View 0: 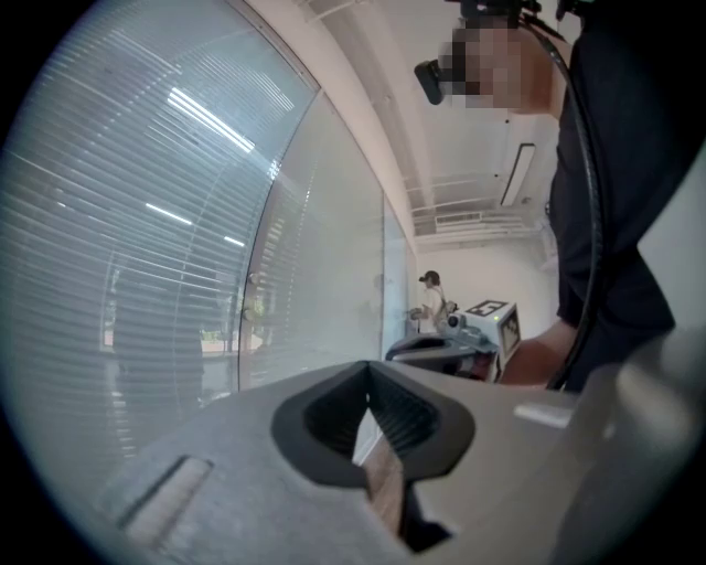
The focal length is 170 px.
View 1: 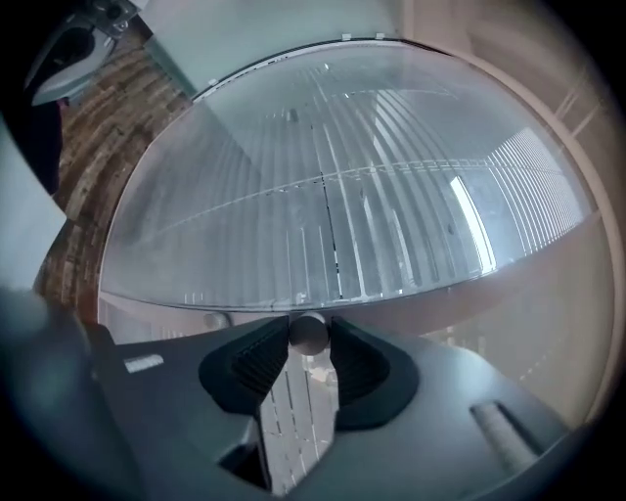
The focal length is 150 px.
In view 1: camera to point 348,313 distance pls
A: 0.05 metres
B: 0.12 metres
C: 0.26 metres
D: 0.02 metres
B

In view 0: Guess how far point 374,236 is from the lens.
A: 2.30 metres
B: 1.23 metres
B

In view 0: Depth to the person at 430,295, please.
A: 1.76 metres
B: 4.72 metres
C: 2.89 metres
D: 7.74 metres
A

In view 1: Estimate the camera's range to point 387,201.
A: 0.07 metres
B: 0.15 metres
B

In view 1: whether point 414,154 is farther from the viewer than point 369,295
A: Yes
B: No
A

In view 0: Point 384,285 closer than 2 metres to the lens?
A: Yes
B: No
A

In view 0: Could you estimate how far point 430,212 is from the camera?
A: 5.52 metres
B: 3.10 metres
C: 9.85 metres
B

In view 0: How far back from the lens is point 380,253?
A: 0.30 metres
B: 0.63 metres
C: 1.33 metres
C

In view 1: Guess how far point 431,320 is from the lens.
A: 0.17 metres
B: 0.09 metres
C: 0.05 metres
B

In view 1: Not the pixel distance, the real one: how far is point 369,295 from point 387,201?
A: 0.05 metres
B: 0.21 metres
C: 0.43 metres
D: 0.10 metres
D

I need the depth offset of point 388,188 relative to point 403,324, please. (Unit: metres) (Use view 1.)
0.05 metres

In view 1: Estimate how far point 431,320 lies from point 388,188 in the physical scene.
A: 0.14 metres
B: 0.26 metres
A

